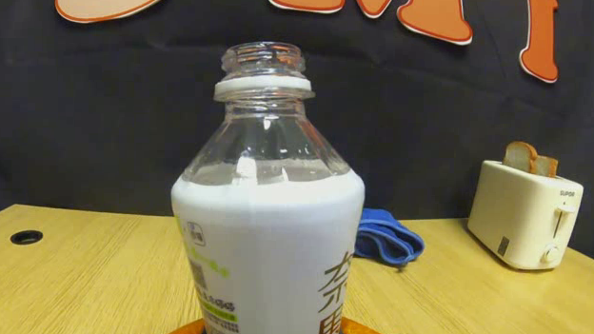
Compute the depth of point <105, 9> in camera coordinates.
0.359 metres.
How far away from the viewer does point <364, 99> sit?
0.486 metres.
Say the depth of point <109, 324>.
0.206 metres.
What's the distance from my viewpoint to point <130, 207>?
0.477 metres.
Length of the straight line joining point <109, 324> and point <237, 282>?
0.238 metres.
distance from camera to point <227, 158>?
0.080 metres.
